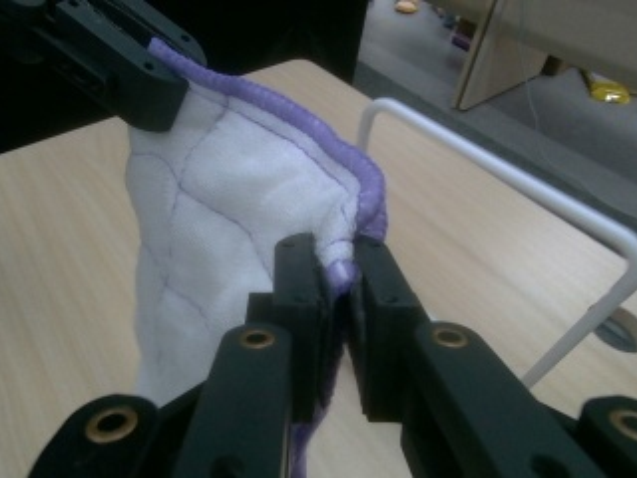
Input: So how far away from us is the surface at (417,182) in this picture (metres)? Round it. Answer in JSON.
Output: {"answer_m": 0.50}
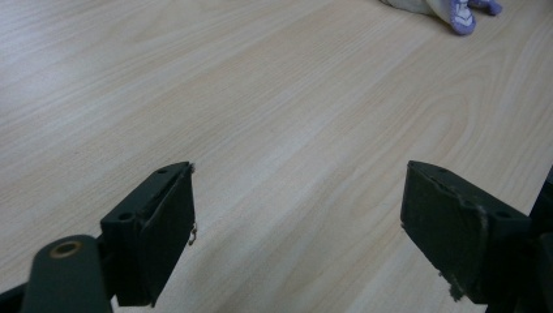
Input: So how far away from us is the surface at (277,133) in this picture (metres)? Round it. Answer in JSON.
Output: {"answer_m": 0.16}
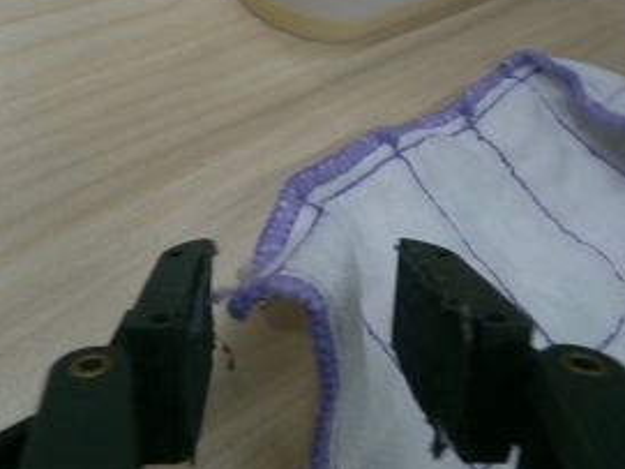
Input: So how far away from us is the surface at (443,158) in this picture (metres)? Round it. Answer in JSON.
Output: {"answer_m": 0.17}
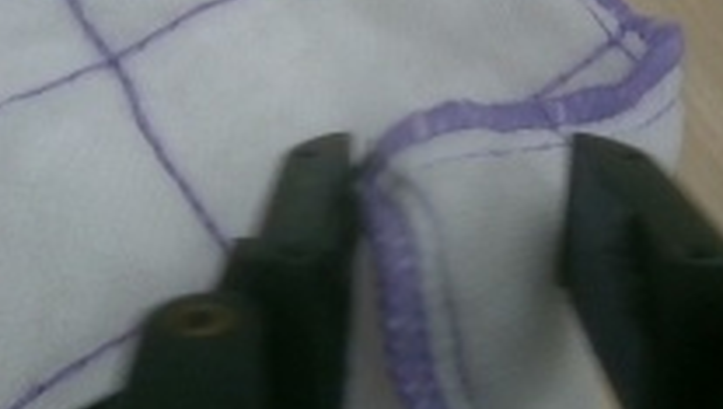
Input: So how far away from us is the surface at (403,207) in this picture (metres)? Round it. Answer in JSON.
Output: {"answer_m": 0.09}
